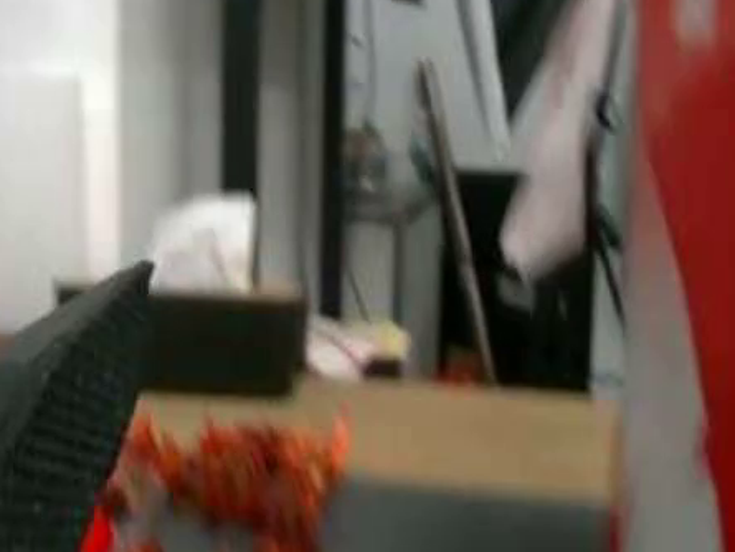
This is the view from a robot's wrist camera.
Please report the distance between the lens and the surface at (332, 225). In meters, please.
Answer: That's 1.515 m.
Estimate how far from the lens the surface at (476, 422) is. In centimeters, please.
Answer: Roughly 73.2 cm from the viewpoint.
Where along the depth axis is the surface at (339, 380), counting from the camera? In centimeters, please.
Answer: The surface at (339, 380) sits about 84.5 cm away.
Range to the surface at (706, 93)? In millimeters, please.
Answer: Somewhere near 255 mm.
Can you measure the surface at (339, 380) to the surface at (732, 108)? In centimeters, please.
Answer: ~63.6 cm
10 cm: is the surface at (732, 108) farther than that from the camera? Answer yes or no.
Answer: Yes
